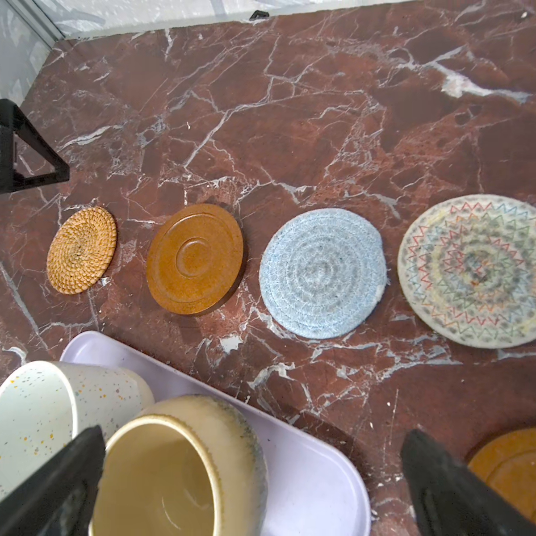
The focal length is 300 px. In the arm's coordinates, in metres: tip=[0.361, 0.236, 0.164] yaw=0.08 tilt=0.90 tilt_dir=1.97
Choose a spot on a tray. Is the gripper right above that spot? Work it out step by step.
Tray: at (317, 490)
Where the gripper would land: (320, 414)
Offset right in the picture ≈ -0.006 m
Offset up in the picture ≈ -0.045 m
Picture right, in the arm's axes = (cos(yaw), sin(yaw)) = (cos(0.08), sin(0.08)) = (0.997, 0.080)
Picture up, in the arm's axes = (-sin(yaw), cos(yaw)) = (-0.080, 0.997)
Move = offset right × picture right + offset up × picture up = -0.006 × (0.997, 0.080) + (-0.045) × (-0.080, 0.997) = (-0.002, -0.045) m
New position = tip + move = (0.361, 0.236) + (-0.002, -0.045) = (0.359, 0.191) m
Distance to move = √((-0.002)² + (-0.045)²) = 0.045 m
Lined up (within 0.02 m)? 0.045 ≥ 0.02, so no
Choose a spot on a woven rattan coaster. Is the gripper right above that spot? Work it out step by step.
Woven rattan coaster: at (82, 248)
Where the gripper would land: (320, 414)
Offset right in the picture ≈ -0.268 m
Offset up in the picture ≈ 0.173 m
Picture right, in the arm's axes = (cos(yaw), sin(yaw)) = (cos(0.08), sin(0.08)) = (0.997, 0.080)
Picture up, in the arm's axes = (-sin(yaw), cos(yaw)) = (-0.080, 0.997)
Move = offset right × picture right + offset up × picture up = -0.268 × (0.997, 0.080) + 0.173 × (-0.080, 0.997) = (-0.281, 0.151) m
New position = tip + move = (0.361, 0.236) + (-0.281, 0.151) = (0.080, 0.387) m
Distance to move = √((-0.281)² + 0.151²) = 0.319 m
Lined up (within 0.02 m)? 0.319 ≥ 0.02, so no
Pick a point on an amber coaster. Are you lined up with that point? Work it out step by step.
Amber coaster: at (195, 261)
Where the gripper would land: (320, 414)
Offset right in the picture ≈ -0.109 m
Offset up in the picture ≈ 0.130 m
Picture right, in the arm's axes = (cos(yaw), sin(yaw)) = (cos(0.08), sin(0.08)) = (0.997, 0.080)
Picture up, in the arm's axes = (-sin(yaw), cos(yaw)) = (-0.080, 0.997)
Move = offset right × picture right + offset up × picture up = -0.109 × (0.997, 0.080) + 0.130 × (-0.080, 0.997) = (-0.119, 0.121) m
New position = tip + move = (0.361, 0.236) + (-0.119, 0.121) = (0.242, 0.357) m
Distance to move = √((-0.119)² + 0.121²) = 0.170 m
Lined up (within 0.02 m)? 0.170 ≥ 0.02, so no
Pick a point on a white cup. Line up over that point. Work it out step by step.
White cup: at (52, 399)
Where the gripper would land: (320, 414)
Offset right in the picture ≈ -0.208 m
Offset up in the picture ≈ 0.013 m
Picture right, in the arm's axes = (cos(yaw), sin(yaw)) = (cos(0.08), sin(0.08)) = (0.997, 0.080)
Picture up, in the arm's axes = (-sin(yaw), cos(yaw)) = (-0.080, 0.997)
Move = offset right × picture right + offset up × picture up = -0.208 × (0.997, 0.080) + 0.013 × (-0.080, 0.997) = (-0.208, -0.004) m
New position = tip + move = (0.361, 0.236) + (-0.208, -0.004) = (0.153, 0.232) m
Distance to move = √((-0.208)² + (-0.004)²) = 0.208 m
Already lined up (within 0.02 m)? 0.208 ≥ 0.02, so no
